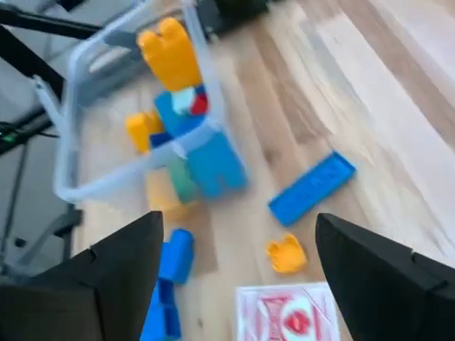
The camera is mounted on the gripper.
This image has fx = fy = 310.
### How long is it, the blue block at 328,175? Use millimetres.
97 mm

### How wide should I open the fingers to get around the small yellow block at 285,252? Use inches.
1.2 in

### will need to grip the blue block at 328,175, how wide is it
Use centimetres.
3.3 cm

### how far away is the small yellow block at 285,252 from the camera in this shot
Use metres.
0.314 m

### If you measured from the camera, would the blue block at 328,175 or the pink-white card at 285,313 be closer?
The pink-white card

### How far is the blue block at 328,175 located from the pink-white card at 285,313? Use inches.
5.8 in

